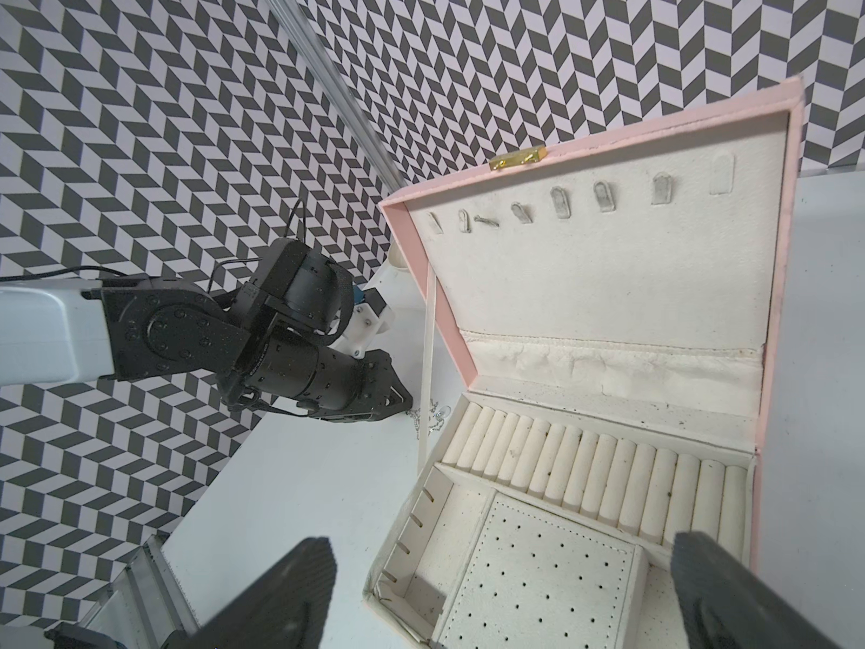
The Euclidean distance from the gripper fingertips to the box at (606, 255) is 17 cm.
